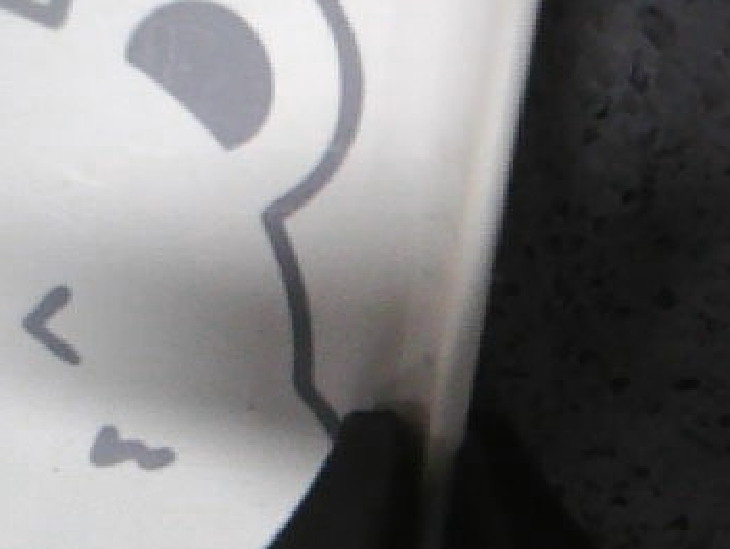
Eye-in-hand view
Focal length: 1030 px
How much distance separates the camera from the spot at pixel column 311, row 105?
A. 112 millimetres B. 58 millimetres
A. 112 millimetres
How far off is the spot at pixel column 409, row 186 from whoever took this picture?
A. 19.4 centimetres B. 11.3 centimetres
B. 11.3 centimetres
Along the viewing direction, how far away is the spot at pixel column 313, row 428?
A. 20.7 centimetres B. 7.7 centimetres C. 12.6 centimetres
C. 12.6 centimetres
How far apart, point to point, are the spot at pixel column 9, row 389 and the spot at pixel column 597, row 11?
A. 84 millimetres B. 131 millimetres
A. 84 millimetres
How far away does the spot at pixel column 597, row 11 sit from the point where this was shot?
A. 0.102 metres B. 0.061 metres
A. 0.102 metres
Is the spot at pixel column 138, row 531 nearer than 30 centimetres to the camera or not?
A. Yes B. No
A. Yes
